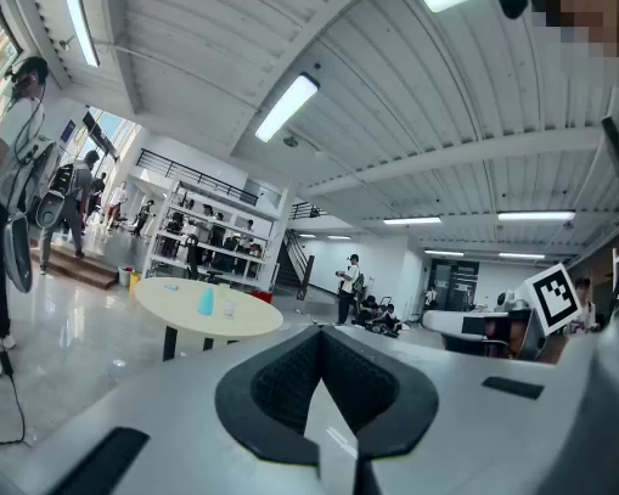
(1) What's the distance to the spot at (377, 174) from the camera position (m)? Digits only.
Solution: 2.55
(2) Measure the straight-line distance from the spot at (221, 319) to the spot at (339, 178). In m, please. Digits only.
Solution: 3.04
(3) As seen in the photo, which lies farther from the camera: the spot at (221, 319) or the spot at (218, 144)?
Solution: spot at (218, 144)
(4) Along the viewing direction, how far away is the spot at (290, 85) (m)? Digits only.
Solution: 1.22
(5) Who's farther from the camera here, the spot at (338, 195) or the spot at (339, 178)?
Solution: spot at (338, 195)
